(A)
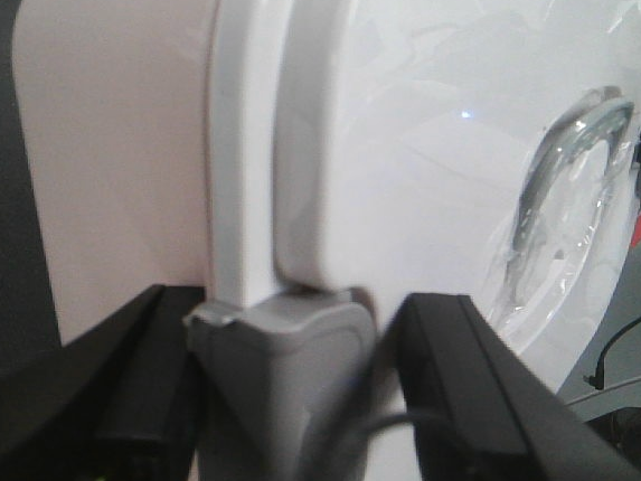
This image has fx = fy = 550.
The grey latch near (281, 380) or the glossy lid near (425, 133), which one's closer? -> the grey latch
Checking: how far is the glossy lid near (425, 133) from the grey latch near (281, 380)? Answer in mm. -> about 56 mm
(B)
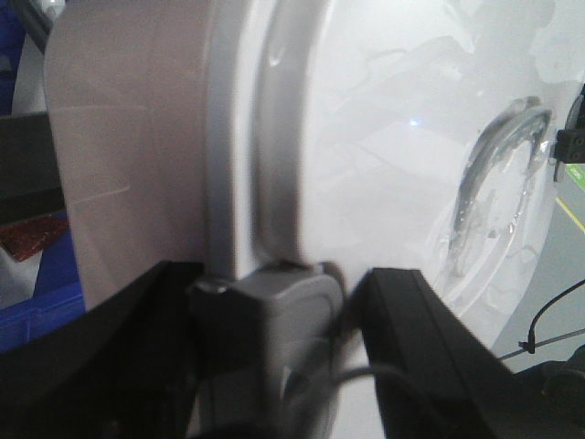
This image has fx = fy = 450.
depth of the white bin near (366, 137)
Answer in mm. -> about 106 mm
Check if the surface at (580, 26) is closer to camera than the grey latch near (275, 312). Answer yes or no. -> no
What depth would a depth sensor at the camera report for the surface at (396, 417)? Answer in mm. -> about 81 mm
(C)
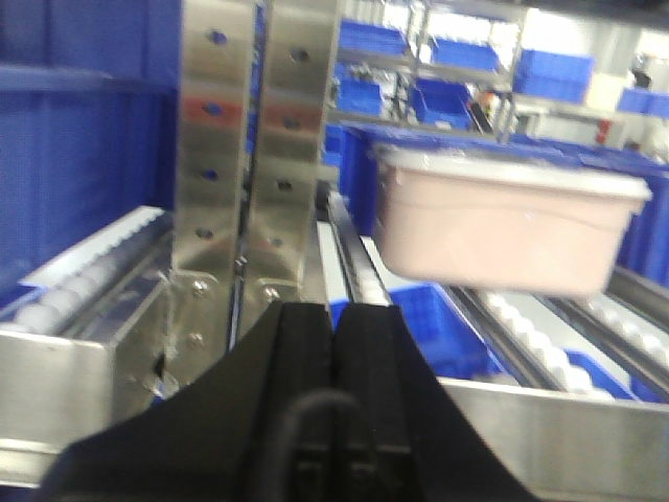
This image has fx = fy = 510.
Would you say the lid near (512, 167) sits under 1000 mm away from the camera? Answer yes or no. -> yes
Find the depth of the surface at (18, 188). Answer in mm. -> about 383 mm
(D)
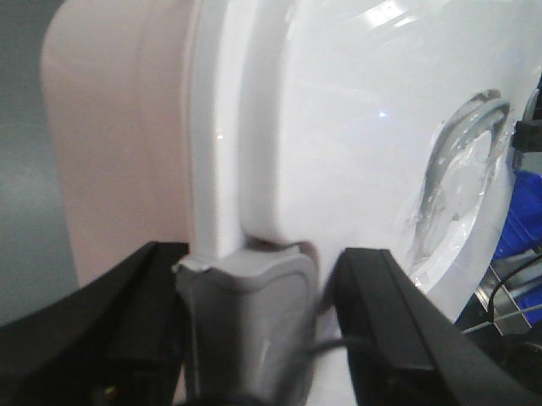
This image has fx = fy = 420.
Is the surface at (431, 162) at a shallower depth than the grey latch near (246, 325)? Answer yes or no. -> no
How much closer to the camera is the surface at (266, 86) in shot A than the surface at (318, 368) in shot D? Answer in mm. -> 58 mm
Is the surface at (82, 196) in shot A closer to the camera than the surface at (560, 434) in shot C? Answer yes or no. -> yes
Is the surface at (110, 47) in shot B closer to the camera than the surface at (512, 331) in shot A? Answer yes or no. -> yes
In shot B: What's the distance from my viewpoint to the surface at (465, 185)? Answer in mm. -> about 160 mm
